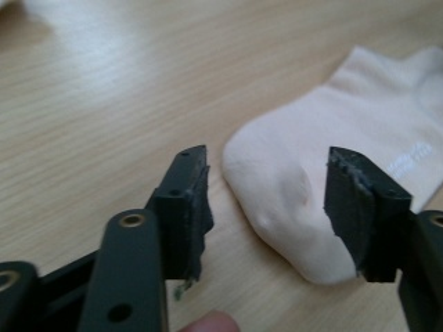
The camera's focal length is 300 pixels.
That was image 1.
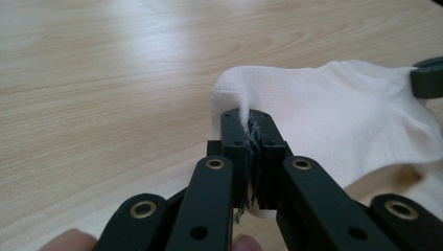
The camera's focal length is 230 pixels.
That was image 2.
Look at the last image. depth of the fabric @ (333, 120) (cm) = 12.7
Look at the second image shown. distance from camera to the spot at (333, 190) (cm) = 6.0
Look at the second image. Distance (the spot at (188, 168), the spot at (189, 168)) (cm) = 0.1
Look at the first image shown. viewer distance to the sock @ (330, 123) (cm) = 15.9
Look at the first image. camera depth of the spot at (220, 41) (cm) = 19.7
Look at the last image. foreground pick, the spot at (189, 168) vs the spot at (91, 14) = spot at (189, 168)
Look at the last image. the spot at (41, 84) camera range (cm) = 17.9
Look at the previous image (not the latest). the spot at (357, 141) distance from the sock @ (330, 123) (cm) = 1.7
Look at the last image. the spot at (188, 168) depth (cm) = 15.9
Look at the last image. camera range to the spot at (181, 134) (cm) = 17.3
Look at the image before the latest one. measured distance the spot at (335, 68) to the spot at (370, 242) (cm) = 14.9
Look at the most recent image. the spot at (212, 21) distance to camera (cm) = 26.6
